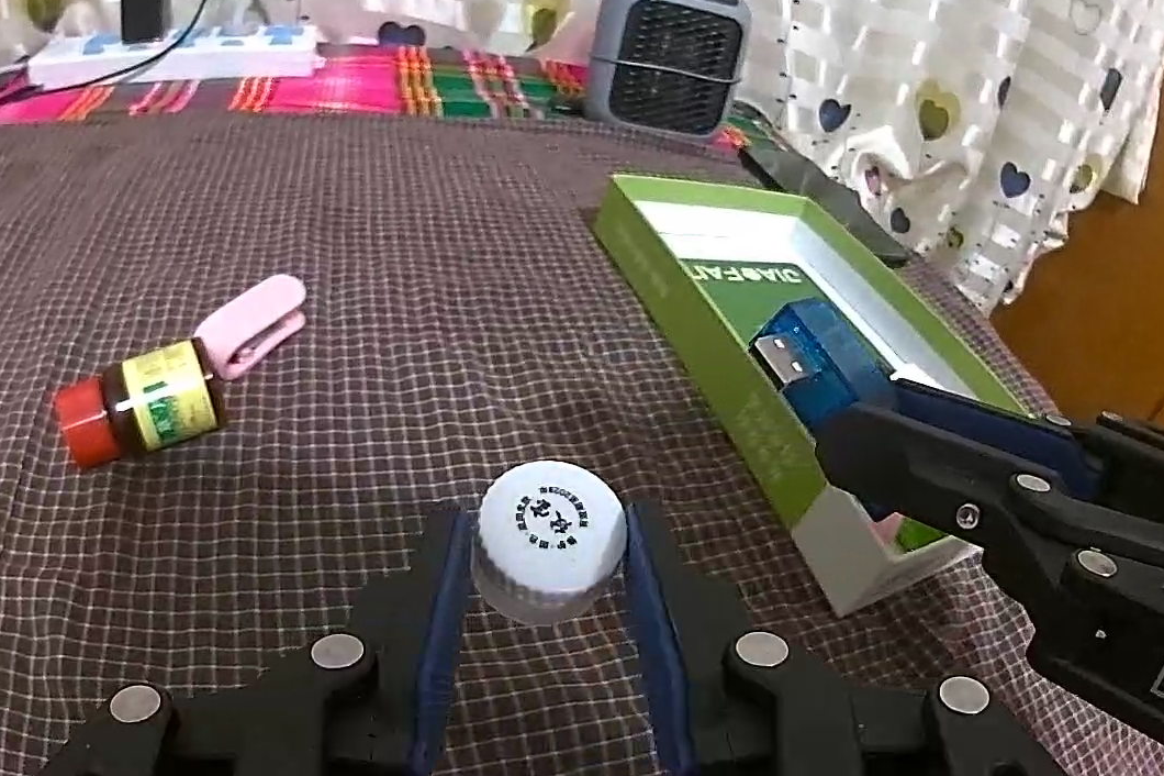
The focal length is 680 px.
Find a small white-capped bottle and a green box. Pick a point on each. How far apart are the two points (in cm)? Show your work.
Small white-capped bottle: pixel (551, 540), depth ≈ 11.2 cm
Green box: pixel (719, 358), depth ≈ 26.0 cm
Gap in the image plane ≈ 7.4 cm
Depth gap = 26.0 - 11.2 = 14.8 cm
Straight-line distance = √(gap in the image plane² + depth gap²) = √(7.4² + 14.8²) = 16.5 cm
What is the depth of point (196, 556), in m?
0.17
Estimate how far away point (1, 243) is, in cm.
25.3
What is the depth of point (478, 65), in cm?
56.6
